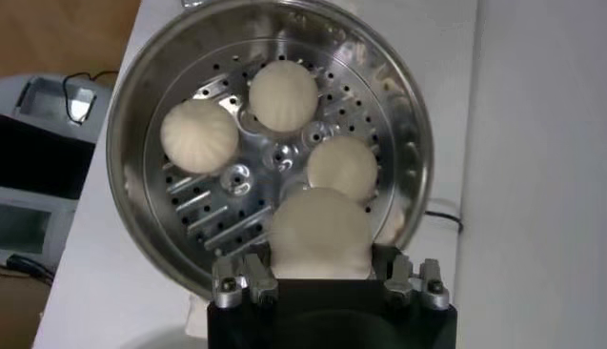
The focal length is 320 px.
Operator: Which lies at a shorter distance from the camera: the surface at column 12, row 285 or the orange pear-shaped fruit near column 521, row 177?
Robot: I don't see any orange pear-shaped fruit in this image.
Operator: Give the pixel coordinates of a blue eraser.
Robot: I'd need a view that shows the blue eraser, and this one doesn't.
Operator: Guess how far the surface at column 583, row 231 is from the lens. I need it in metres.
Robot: 0.340m
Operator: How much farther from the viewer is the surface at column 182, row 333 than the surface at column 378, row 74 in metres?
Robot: 0.100m
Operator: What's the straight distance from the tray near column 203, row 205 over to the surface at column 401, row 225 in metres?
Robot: 0.204m
